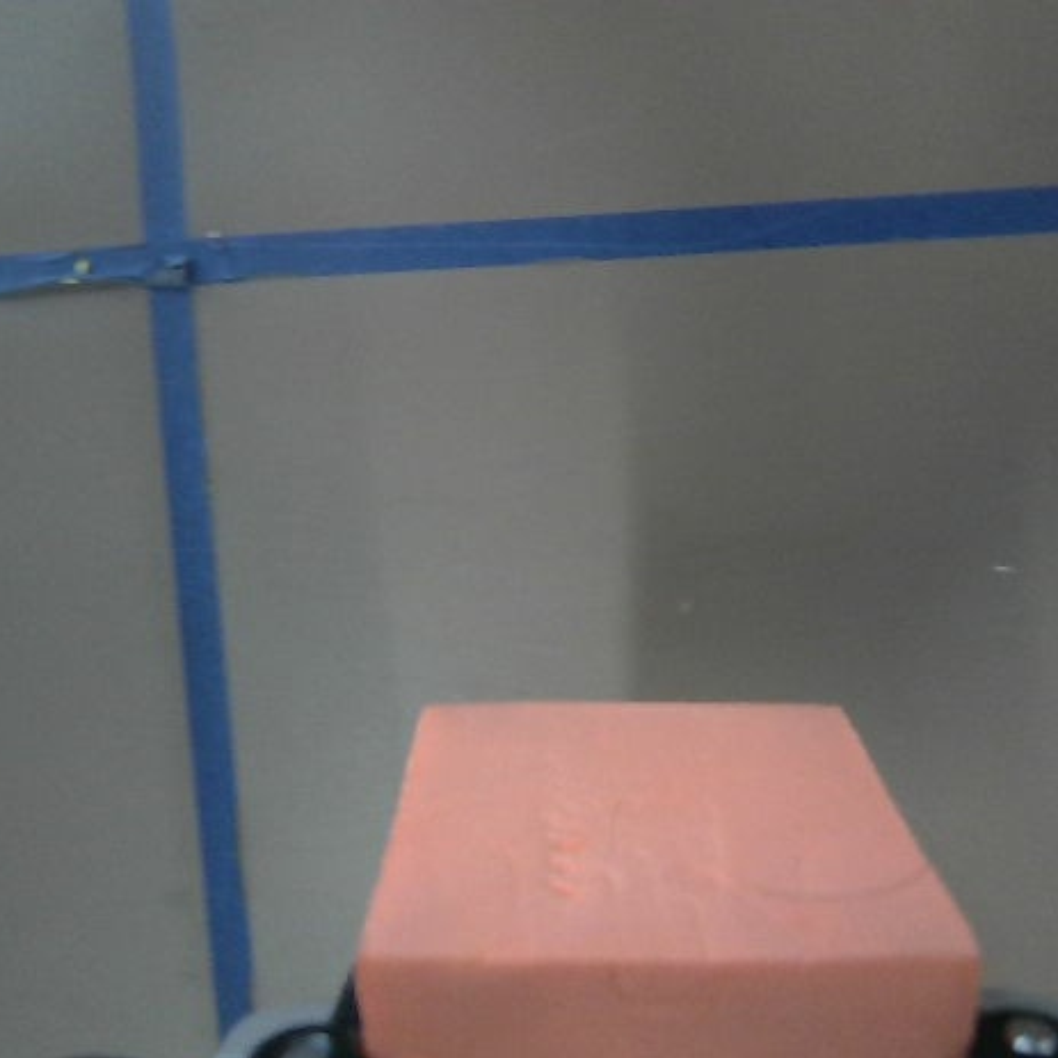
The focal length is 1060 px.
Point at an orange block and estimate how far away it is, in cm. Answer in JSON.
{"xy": [636, 901], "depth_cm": 11.1}
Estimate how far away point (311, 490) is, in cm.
24.3
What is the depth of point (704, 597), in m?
0.242
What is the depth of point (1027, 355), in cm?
23.5
